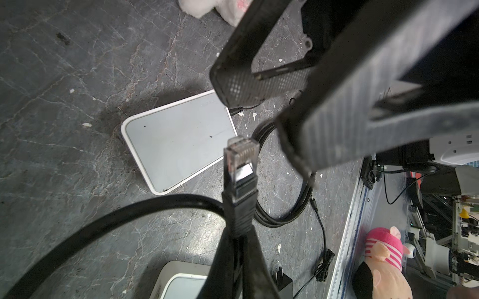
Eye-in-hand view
width of the white switch in scene: 69 mm
approx. length of the white switch: 104 mm
the white switch z-depth: 160 mm
